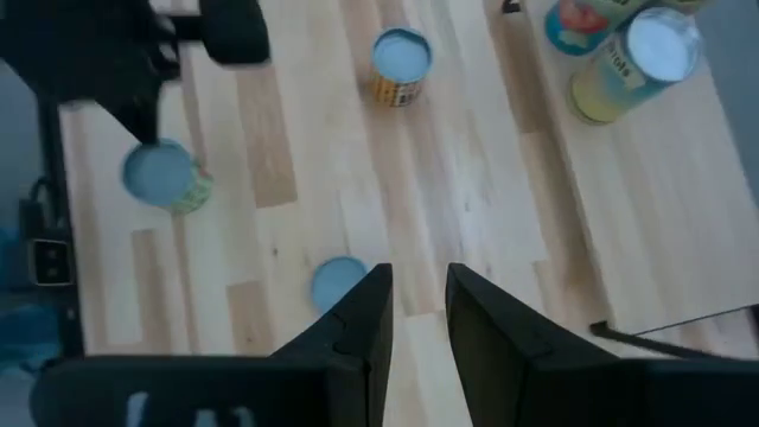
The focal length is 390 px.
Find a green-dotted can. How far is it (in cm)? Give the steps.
Location: (167, 179)
Edge pixels: (145, 202), (189, 153)
Span in pixels = sqrt((189 - 145)^2 + (202 - 153)^2) = 66 px
True span: about 5.9 cm
Distance = focal length * true span / span in pixels = 390 * 5.9 / 66 = 34.9 cm
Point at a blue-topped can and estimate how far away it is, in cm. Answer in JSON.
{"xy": [581, 19], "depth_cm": 38.3}
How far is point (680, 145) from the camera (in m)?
0.421
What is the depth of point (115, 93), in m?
0.199
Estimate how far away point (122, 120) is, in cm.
26.6
